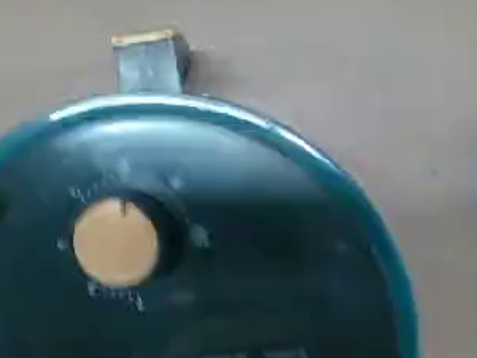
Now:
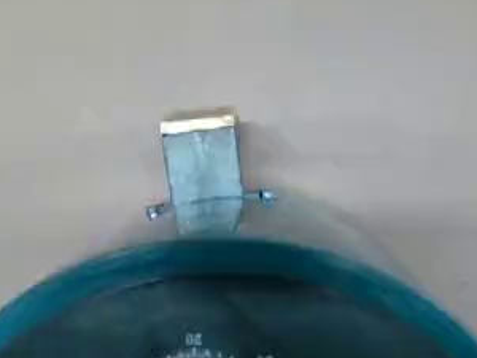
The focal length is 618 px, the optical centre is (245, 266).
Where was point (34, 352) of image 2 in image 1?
[5, 184]
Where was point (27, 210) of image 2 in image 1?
hidden
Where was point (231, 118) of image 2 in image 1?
[171, 31]
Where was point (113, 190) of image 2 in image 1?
hidden
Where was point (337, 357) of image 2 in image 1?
[228, 177]
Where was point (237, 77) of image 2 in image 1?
[188, 9]
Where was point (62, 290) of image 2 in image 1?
[24, 136]
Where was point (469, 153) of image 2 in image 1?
[395, 70]
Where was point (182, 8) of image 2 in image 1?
out of view
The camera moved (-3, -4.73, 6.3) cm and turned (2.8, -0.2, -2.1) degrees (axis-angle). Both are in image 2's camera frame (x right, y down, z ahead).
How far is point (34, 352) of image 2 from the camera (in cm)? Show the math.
Match in image 1: (5, 184)
Lens distortion: small
Without the rotation = (5, 184) rotated by (-2.8, 0.2, 2.1) degrees = (11, 206)
Disparity in y = 206 - 352 = -146 px
Pixels from centre = 206 - 266 = -60 px
Depth = (focal length * move down - pixels from centre * move ahead) / disparity = (618 * (-4.73) - (-60) * 6.3) / (-146) = (-2923.14 - (-378)) / (-146) = -2545.14 / (-146) = 17.4 cm
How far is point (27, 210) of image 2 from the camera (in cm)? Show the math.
Match in image 1: hidden, so can't triangulate
Depth: about 43.6 cm
